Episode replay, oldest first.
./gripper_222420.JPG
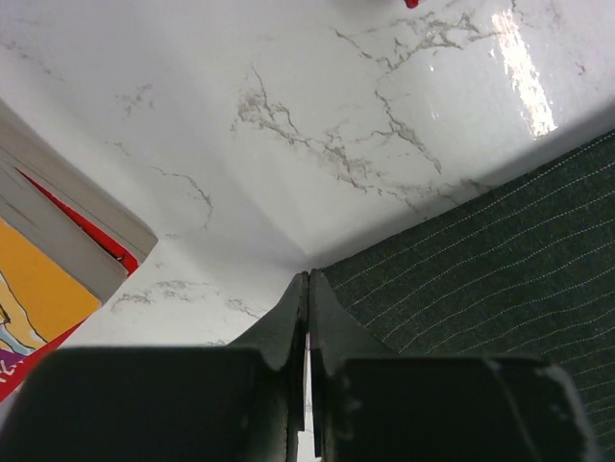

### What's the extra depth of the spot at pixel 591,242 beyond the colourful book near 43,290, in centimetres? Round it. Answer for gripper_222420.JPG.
2 centimetres.

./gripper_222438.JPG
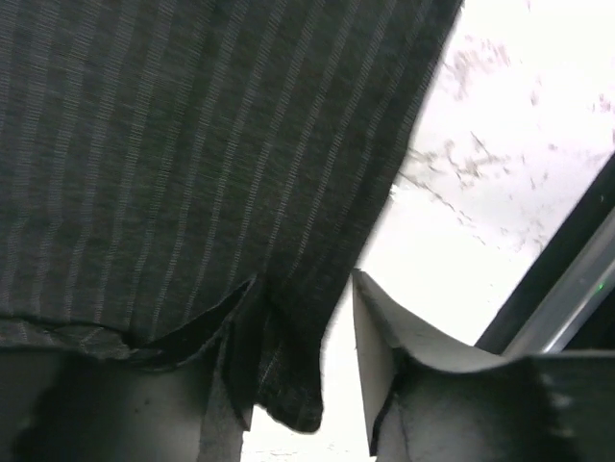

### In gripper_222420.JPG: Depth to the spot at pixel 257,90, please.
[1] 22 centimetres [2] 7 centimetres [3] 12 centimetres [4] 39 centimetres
[3] 12 centimetres

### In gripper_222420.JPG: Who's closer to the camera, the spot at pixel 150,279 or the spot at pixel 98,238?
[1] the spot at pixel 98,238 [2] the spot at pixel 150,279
[1] the spot at pixel 98,238

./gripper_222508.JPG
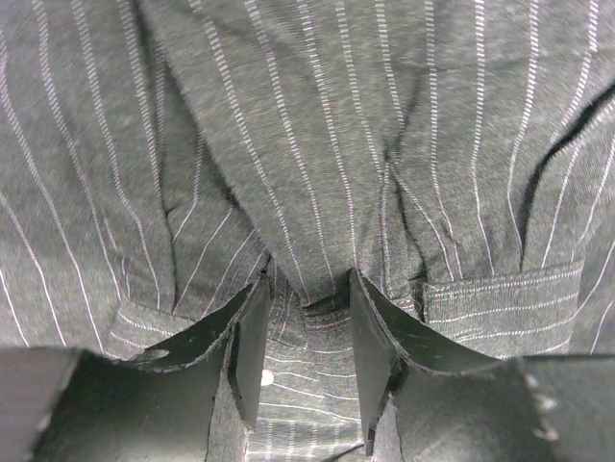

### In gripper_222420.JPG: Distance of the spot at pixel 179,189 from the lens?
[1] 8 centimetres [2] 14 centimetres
[2] 14 centimetres

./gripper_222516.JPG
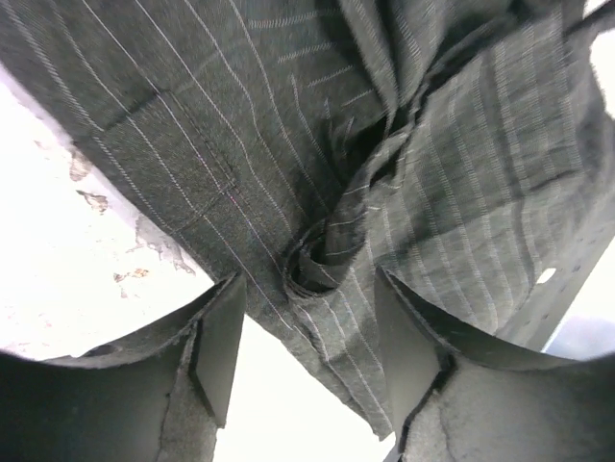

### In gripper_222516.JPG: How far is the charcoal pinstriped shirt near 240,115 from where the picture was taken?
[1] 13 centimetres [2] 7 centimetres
[1] 13 centimetres

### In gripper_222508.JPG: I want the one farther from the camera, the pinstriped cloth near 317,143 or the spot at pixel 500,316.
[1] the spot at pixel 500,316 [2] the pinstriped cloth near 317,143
[1] the spot at pixel 500,316

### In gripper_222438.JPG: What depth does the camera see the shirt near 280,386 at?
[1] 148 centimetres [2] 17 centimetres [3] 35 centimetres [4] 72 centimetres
[2] 17 centimetres

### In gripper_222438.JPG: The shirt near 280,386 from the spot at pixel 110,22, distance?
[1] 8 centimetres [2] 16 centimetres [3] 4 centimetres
[2] 16 centimetres

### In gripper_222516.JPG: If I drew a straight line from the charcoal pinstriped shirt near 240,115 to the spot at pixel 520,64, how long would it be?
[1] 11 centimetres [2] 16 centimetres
[1] 11 centimetres

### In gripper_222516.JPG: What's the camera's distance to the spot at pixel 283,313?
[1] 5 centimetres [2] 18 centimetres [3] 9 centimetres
[2] 18 centimetres

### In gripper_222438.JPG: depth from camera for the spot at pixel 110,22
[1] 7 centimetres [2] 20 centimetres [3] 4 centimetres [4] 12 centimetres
[4] 12 centimetres

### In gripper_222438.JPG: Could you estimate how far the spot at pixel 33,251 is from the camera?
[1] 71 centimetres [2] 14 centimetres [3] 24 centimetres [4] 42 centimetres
[2] 14 centimetres

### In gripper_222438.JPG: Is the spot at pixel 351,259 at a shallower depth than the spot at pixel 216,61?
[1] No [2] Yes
[1] No

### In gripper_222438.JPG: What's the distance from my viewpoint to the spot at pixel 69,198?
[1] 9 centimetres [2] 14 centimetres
[2] 14 centimetres

